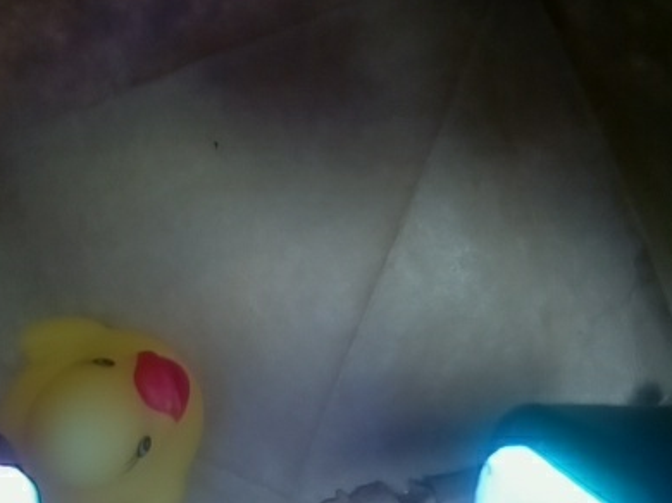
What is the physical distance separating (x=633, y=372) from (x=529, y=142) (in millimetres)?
46

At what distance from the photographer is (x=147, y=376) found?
93 millimetres

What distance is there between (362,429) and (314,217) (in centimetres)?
3.9

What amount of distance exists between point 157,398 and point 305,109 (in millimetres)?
58

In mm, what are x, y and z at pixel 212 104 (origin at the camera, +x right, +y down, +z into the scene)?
(-22, -27, 102)

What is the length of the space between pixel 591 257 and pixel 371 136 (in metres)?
0.046

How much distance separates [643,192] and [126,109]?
0.315ft

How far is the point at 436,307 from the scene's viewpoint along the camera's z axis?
0.106 m

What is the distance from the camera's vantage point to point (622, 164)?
0.369 feet

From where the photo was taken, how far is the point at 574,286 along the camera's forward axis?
110 millimetres

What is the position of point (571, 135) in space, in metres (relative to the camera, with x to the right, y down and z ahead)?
(0.044, -0.022, 0.113)

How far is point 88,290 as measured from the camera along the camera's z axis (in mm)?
96

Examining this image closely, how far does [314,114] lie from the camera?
0.345 ft

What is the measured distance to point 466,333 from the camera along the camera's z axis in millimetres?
106

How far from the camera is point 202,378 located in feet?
0.321

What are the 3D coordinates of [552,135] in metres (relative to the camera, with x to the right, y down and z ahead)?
(0.040, -0.021, 0.112)

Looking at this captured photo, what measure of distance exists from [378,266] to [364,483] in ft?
0.127

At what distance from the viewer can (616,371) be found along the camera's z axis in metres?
0.110
